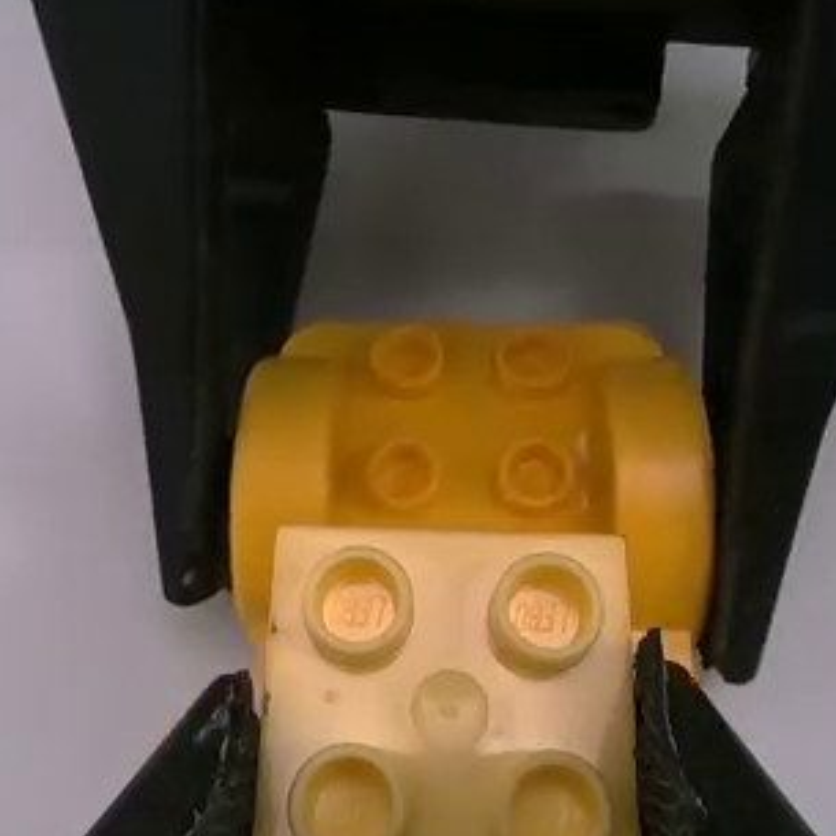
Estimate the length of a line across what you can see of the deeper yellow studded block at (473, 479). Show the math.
True size ≈ 4.9 cm
Edge pixels: (233, 483), (710, 477)
Apparent size = sqrt((710 - 233)^2 + (483 - 477)^2) = 477 px
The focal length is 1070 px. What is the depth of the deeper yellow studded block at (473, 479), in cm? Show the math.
Depth = focal length * true size / apparent size = 1070 * 4.9 / 477 = 11.0 cm
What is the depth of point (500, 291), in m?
0.171
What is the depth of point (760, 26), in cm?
12.2
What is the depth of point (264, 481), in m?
0.111
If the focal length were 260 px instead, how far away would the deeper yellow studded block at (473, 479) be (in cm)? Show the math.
Depth = focal length * true size / apparent size = 260 * 4.9 / 477 = 2.7 cm
